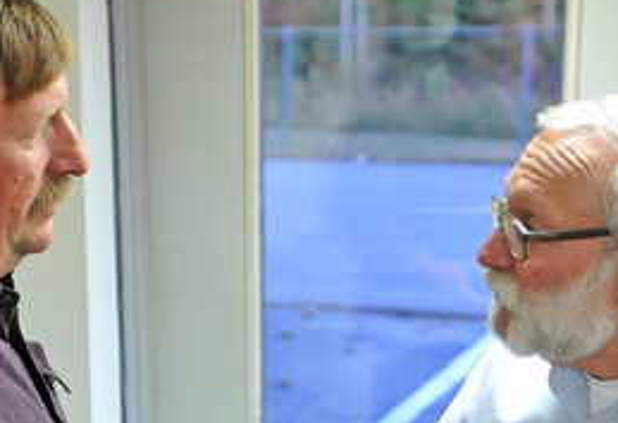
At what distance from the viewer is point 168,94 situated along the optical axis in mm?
2431

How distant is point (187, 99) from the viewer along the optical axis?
242cm

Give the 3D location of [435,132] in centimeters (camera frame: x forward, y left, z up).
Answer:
(236, -22, 14)

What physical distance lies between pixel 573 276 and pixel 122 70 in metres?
1.14

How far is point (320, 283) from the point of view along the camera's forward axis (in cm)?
245

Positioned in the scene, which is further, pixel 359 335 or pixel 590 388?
pixel 359 335

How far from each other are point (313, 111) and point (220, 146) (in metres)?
0.18

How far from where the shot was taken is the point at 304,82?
2.40 meters

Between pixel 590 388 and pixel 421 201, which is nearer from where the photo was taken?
pixel 590 388

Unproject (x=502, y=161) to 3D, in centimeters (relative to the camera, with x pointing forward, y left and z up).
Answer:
(235, -34, 9)

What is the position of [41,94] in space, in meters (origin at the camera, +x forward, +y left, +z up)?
(1.28, 0.26, 0.11)

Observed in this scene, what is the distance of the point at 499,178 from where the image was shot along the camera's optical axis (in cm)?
236

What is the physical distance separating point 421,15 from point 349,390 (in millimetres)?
698

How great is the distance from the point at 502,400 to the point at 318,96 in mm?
897

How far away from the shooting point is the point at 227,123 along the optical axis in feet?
7.92

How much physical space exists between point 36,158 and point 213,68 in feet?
3.74

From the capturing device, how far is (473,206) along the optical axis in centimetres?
238

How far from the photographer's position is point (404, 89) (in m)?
2.36

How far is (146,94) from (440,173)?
552 millimetres

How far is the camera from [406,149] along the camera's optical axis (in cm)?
238

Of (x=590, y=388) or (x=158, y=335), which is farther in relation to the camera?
(x=158, y=335)
